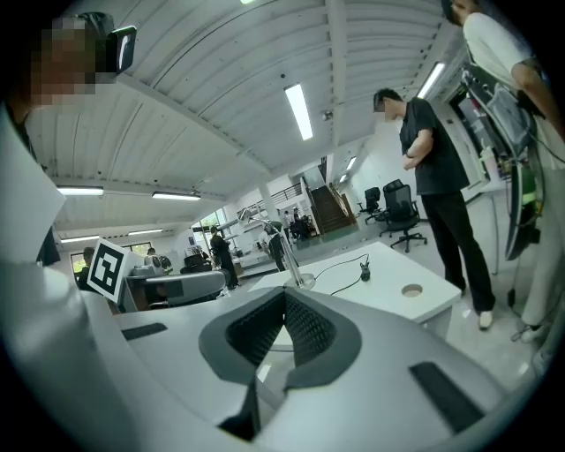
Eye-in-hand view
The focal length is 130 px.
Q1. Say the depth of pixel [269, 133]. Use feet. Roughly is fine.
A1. I'd say 7 ft.

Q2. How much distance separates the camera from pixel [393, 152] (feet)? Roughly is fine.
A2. It's 8 ft away.

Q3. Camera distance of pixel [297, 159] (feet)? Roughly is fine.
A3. 11 ft, roughly.

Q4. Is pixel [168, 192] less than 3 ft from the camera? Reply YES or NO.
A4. NO

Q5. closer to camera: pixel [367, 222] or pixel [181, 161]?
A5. Pixel [181, 161], I think.

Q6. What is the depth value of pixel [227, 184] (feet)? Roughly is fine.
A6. About 12 ft from the camera.

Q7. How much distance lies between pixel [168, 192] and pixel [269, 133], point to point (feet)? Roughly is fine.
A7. Close to 7 ft.

